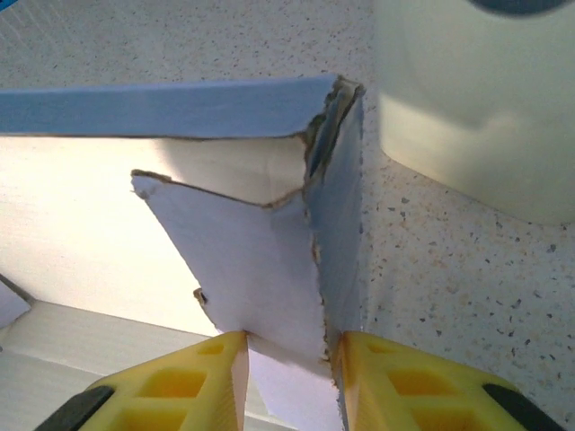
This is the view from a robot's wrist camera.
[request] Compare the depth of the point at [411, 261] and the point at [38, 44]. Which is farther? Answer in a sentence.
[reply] In terms of distance to the camera, between the point at [411, 261] and the point at [38, 44] the larger belongs to the point at [38, 44].
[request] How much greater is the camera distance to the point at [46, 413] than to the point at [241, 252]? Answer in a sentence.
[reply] The point at [46, 413] is farther from the camera than the point at [241, 252] by 10.0 centimetres.
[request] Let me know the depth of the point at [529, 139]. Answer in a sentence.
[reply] From the lens, the point at [529, 139] is about 13.8 centimetres away.
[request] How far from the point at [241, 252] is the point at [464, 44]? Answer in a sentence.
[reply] Measured point to point, the point at [464, 44] and the point at [241, 252] are 11.6 centimetres apart.
